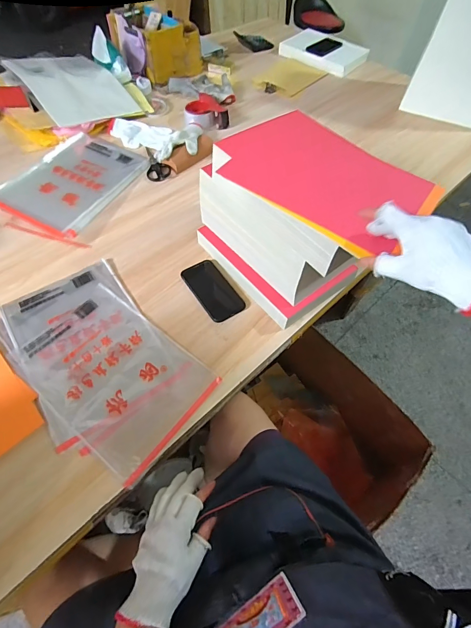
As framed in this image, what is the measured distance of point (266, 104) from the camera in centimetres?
113.3

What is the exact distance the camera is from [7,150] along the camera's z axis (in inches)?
36.68

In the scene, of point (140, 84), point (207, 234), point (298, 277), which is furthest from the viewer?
point (140, 84)

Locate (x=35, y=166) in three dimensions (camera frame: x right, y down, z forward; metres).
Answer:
(-0.522, -0.385, 0.882)

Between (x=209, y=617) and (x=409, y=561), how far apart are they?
109.2 centimetres

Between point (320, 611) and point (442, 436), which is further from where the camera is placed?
point (442, 436)

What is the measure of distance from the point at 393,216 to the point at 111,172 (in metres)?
0.767

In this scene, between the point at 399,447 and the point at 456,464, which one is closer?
the point at 399,447

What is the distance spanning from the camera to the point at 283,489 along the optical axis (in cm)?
55.8

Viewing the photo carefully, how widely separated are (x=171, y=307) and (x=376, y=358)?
1190 mm

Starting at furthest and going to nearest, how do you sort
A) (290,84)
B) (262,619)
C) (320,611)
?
(290,84), (262,619), (320,611)

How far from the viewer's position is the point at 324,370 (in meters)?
1.132

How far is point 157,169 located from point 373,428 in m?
0.993

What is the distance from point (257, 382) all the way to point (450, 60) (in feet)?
4.046

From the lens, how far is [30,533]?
0.470 meters

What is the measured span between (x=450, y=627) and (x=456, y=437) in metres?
1.457

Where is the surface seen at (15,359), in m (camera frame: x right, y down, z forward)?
(-0.394, 0.081, 0.603)

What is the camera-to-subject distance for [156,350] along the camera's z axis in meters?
0.626

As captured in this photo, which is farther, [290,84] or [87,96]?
[290,84]

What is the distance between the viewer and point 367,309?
1687 mm

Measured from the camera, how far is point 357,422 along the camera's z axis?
3.660 feet

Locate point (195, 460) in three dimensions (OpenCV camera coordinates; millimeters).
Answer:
(-119, 434, 1001)

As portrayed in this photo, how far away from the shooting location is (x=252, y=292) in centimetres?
68.6
